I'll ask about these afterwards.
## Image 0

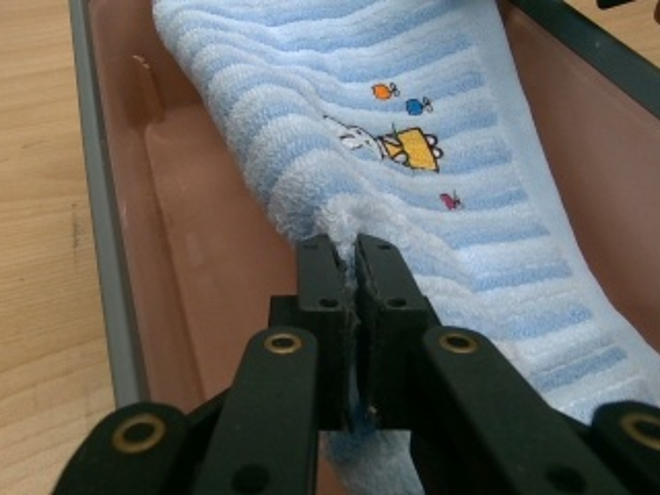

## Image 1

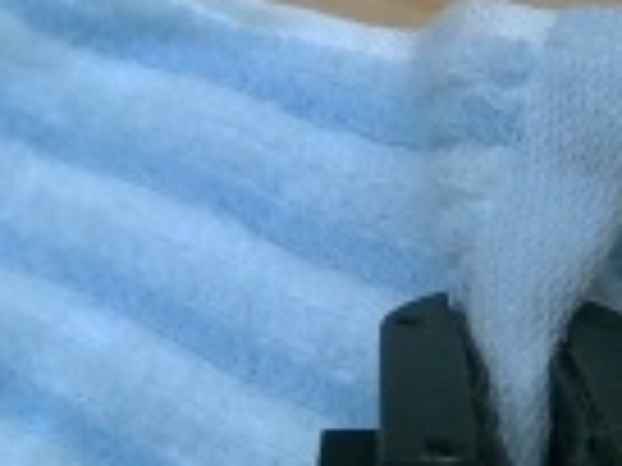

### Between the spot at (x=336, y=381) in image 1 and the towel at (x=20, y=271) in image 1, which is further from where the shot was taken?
the towel at (x=20, y=271) in image 1

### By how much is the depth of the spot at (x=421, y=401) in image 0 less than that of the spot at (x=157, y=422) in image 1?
32 millimeters

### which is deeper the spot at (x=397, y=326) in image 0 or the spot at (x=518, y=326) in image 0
the spot at (x=518, y=326) in image 0

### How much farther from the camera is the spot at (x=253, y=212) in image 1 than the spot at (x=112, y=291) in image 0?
22 millimeters

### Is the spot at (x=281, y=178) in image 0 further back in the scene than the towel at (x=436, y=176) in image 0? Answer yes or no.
no

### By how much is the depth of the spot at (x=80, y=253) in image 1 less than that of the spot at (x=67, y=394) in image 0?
30 millimeters

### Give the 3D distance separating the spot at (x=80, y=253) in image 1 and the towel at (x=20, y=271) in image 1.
8 millimeters

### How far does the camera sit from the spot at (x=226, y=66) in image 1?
133 millimeters

